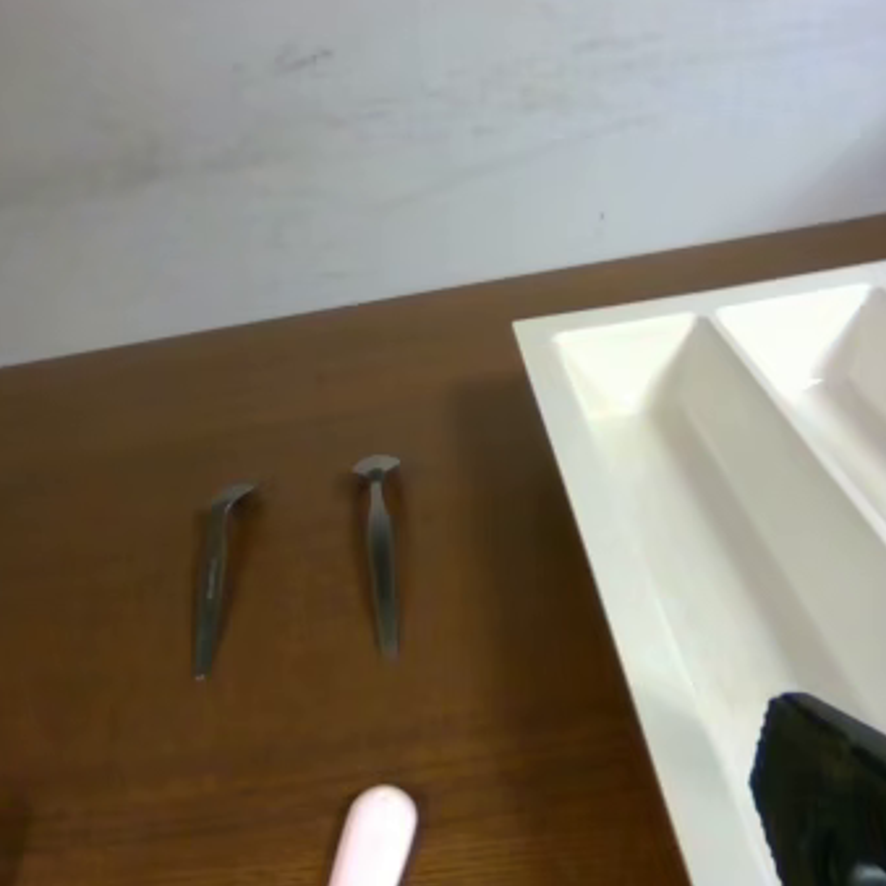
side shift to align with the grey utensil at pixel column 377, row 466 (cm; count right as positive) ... 0.8
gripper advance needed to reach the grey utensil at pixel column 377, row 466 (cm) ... 31.2
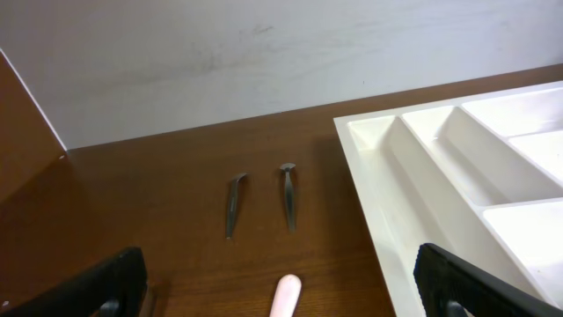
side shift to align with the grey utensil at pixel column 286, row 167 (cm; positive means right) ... 0.5
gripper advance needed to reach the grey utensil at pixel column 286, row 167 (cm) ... 31.0
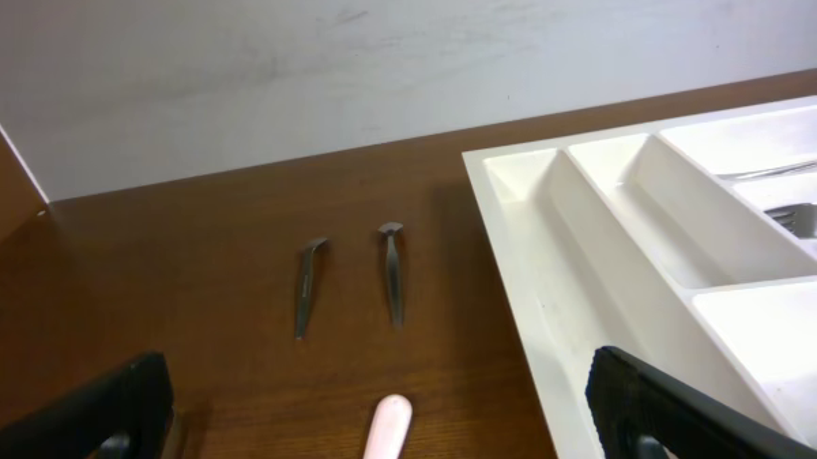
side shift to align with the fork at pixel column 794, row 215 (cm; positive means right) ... 32.1
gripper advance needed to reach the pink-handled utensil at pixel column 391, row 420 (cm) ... 10.7
